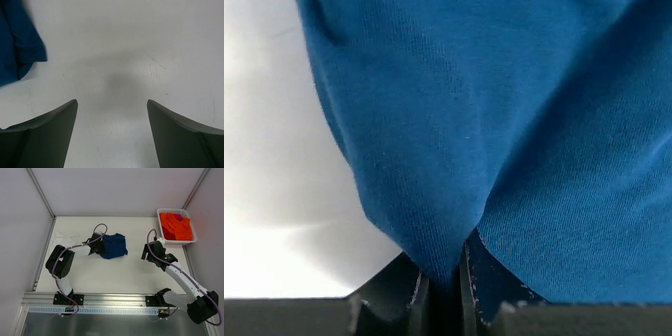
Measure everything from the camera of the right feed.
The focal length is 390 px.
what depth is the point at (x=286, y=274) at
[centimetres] 13.7 cm
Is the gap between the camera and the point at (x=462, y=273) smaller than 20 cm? Yes
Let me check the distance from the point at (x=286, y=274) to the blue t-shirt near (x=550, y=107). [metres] 0.112 m
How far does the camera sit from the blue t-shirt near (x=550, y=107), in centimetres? 14.5 cm
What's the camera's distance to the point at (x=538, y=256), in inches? 5.8 in
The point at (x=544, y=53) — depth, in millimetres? 141 mm
